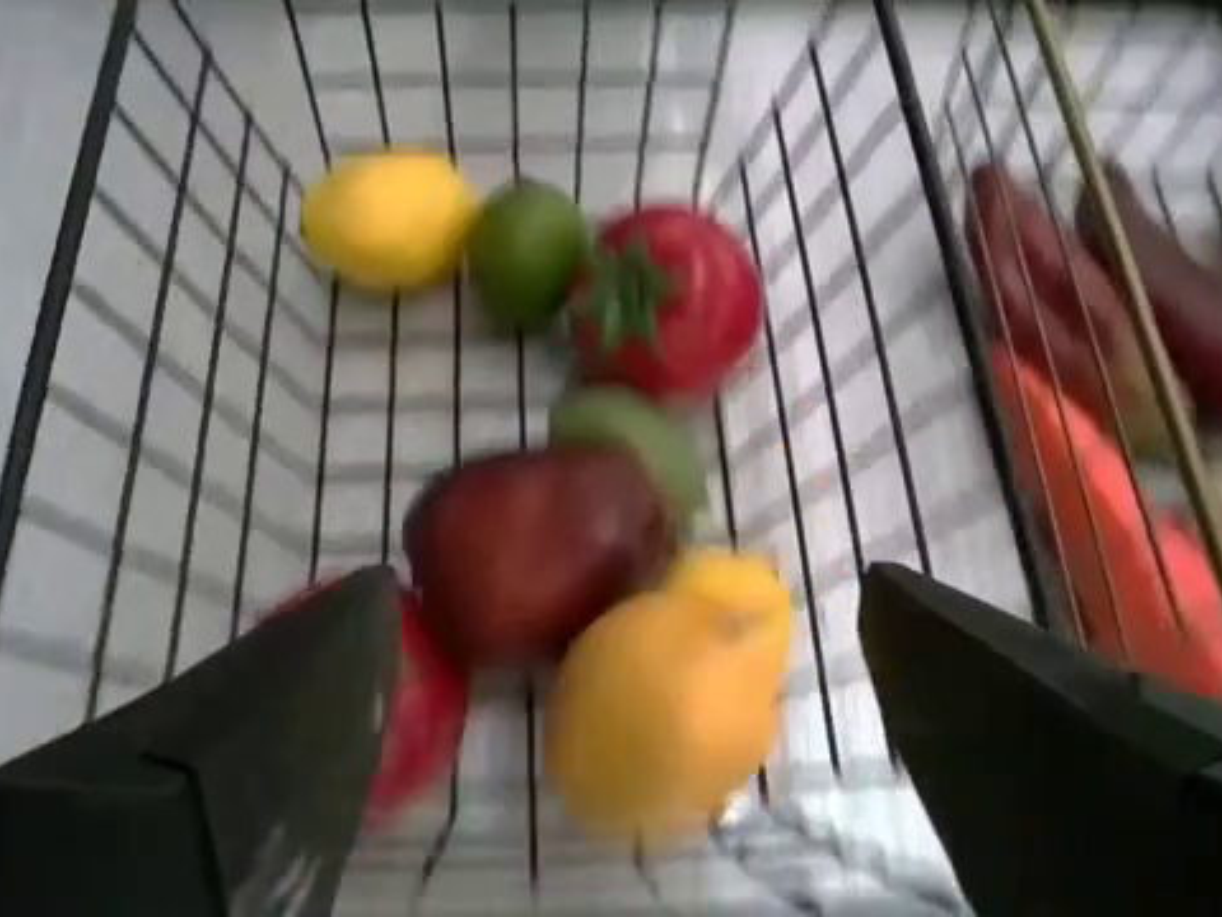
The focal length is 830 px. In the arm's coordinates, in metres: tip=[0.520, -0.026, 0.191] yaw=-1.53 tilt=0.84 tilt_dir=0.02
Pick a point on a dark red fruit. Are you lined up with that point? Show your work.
Dark red fruit: pixel (533, 546)
Spot straight below the gripper: (577, 741)
Error right in the picture ~ -0.012 m
Error up in the picture ~ 0.049 m
Picture right, in the arm's axes = (cos(yaw), sin(yaw)) = (cos(-1.53), sin(-1.53)) = (0.041, -0.999)
Picture up, in the arm's axes = (-sin(yaw), cos(yaw)) = (0.999, 0.041)
Move = error right * picture right + error up * picture up = -0.012 * (0.041, -0.999) + 0.049 * (0.999, 0.041) = (0.048, 0.014) m
Goal = tip + move = (0.520, -0.026) + (0.048, 0.014) = (0.568, -0.012) m
Length of the move = sqrt(0.048**2 + 0.014**2) = 0.050 m
Lined up (within 0.02 m)? 0.050 >= 0.02, so no
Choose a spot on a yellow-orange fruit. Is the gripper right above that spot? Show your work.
Yellow-orange fruit: pixel (665, 689)
Spot straight below the gripper: (577, 741)
Error right in the picture ~ 0.020 m
Error up in the picture ~ 0.010 m
Picture right, in the arm's axes = (cos(yaw), sin(yaw)) = (cos(-1.53), sin(-1.53)) = (0.041, -0.999)
Picture up, in the arm's axes = (-sin(yaw), cos(yaw)) = (0.999, 0.041)
Move = error right * picture right + error up * picture up = 0.020 * (0.041, -0.999) + 0.010 * (0.999, 0.041) = (0.011, -0.020) m
Goal = tip + move = (0.520, -0.026) + (0.011, -0.020) = (0.531, -0.046) m
Length of the move = sqrt(0.011**2 + (-0.020)**2) = 0.023 m
Lined up (within 0.02 m)? 0.023 >= 0.02, so no
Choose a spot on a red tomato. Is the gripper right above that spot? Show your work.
Red tomato: pixel (665, 296)
Spot straight below the gripper: (577, 741)
Error right in the picture ~ 0.030 m
Error up in the picture ~ 0.140 m
Picture right, in the arm's axes = (cos(yaw), sin(yaw)) = (cos(-1.53), sin(-1.53)) = (0.041, -0.999)
Picture up, in the arm's axes = (-sin(yaw), cos(yaw)) = (0.999, 0.041)
Move = error right * picture right + error up * picture up = 0.030 * (0.041, -0.999) + 0.140 * (0.999, 0.041) = (0.141, -0.024) m
Goal = tip + move = (0.520, -0.026) + (0.141, -0.024) = (0.661, -0.050) m
Length of the move = sqrt(0.141**2 + (-0.024)**2) = 0.143 m
Lined up (within 0.02 m)? 0.143 >= 0.02, so no
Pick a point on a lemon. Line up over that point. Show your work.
Lemon: pixel (388, 215)
Spot straight below the gripper: (577, 741)
Error right in the picture ~ -0.067 m
Error up in the picture ~ 0.186 m
Picture right, in the arm's axes = (cos(yaw), sin(yaw)) = (cos(-1.53), sin(-1.53)) = (0.041, -0.999)
Picture up, in the arm's axes = (-sin(yaw), cos(yaw)) = (0.999, 0.041)
Move = error right * picture right + error up * picture up = -0.067 * (0.041, -0.999) + 0.186 * (0.999, 0.041) = (0.183, 0.075) m
Goal = tip + move = (0.520, -0.026) + (0.183, 0.075) = (0.703, 0.049) m
Length of the move = sqrt(0.183**2 + 0.075**2) = 0.198 m
Lined up before moving (within 0.02 m)? 0.198 >= 0.02, so no
